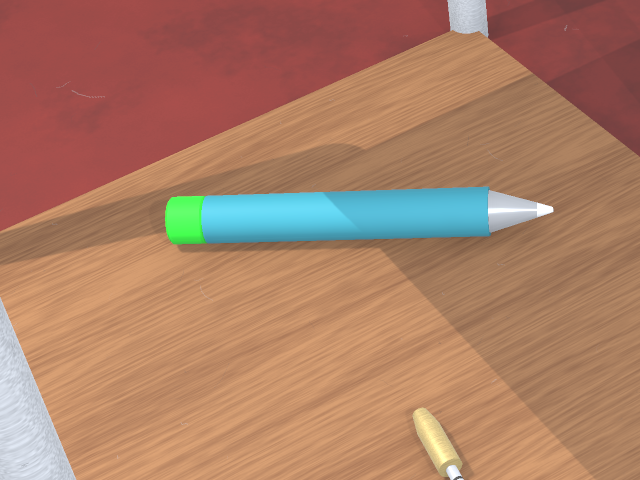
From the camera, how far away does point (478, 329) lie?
1.576ft

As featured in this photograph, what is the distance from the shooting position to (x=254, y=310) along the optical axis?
503mm

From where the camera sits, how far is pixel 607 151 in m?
0.539

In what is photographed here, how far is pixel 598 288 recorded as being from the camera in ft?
1.596

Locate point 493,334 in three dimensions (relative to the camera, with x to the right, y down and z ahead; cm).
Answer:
(5.8, 3.2, 47.8)

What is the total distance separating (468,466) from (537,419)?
28mm

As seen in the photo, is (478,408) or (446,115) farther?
(446,115)

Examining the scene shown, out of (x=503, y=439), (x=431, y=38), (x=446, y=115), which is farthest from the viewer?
(x=431, y=38)

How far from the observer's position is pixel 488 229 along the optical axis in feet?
1.655

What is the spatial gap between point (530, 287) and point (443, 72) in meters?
0.135

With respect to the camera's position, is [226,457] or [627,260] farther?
[627,260]

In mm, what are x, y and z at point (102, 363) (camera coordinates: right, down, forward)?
(-76, 43, 495)

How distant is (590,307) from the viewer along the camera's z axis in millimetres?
480

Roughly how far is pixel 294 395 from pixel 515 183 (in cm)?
12.6

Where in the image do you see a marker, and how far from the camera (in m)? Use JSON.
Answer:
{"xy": [345, 215], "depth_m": 0.511}

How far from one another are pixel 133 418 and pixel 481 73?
0.706 feet

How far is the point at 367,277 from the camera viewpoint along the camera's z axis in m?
0.507

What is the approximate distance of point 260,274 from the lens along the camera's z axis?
1.696 ft
